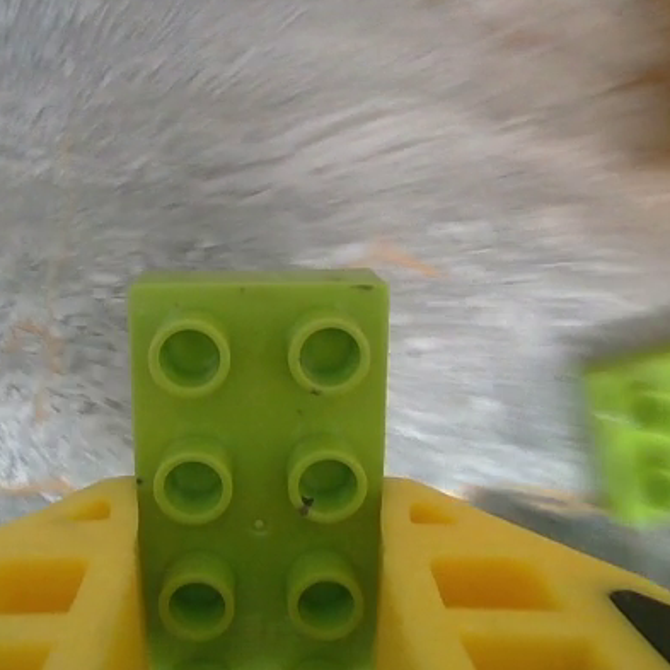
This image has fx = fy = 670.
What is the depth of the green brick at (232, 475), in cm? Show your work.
True size: about 3.1 cm
Opposite edges: (137, 475), (382, 475)
Apparent size = 382 - 137 = 245 px
Depth = focal length * true size / apparent size = 670 * 3.1 / 245 = 8.5 cm
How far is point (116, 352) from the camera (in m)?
0.128
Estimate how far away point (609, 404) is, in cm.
12.8
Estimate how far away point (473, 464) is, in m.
0.135
